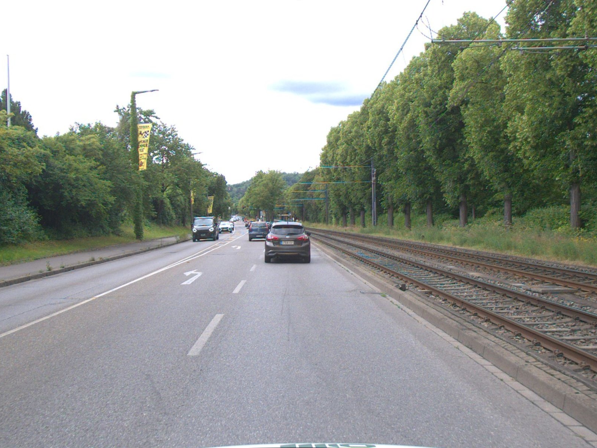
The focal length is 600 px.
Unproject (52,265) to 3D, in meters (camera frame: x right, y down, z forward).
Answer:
(-9.06, 1.46, 22.18)

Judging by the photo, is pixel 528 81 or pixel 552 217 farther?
pixel 552 217

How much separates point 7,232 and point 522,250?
865 inches

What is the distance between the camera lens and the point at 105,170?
1395 inches

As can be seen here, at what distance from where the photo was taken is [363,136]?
6729cm

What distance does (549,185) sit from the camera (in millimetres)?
33223

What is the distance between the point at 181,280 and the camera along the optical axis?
15.8 metres

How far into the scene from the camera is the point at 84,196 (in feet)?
104

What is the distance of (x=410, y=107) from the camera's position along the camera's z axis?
48205 mm

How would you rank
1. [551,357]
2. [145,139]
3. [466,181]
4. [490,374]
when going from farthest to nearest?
[145,139] → [466,181] → [551,357] → [490,374]

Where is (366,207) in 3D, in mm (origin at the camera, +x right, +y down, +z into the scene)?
(8417, -1939, 74358)

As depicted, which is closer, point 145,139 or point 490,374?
point 490,374

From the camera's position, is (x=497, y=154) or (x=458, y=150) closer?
(x=497, y=154)

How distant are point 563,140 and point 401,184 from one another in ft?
94.5

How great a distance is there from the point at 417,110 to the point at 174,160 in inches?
1463

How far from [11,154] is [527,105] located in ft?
76.9

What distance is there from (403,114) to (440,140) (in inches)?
374

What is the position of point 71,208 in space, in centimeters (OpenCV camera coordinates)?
(-1277, -83, 3378)

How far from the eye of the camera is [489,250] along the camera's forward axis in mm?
27665

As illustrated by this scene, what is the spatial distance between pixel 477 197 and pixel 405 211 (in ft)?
57.4

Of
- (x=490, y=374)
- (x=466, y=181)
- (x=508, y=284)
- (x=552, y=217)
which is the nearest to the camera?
(x=490, y=374)

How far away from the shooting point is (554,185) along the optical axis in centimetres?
3321

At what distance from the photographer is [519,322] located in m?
9.06
